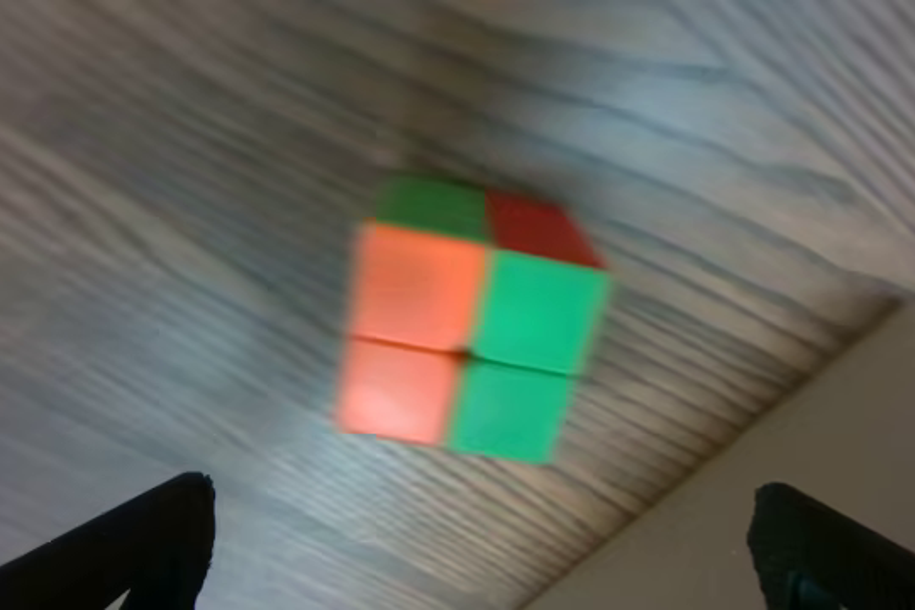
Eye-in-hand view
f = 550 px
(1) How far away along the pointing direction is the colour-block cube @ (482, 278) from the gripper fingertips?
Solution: 3.2 cm
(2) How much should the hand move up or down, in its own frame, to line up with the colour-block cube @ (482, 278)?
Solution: up 2.8 cm
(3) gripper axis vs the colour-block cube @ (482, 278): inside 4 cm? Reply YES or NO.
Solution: YES
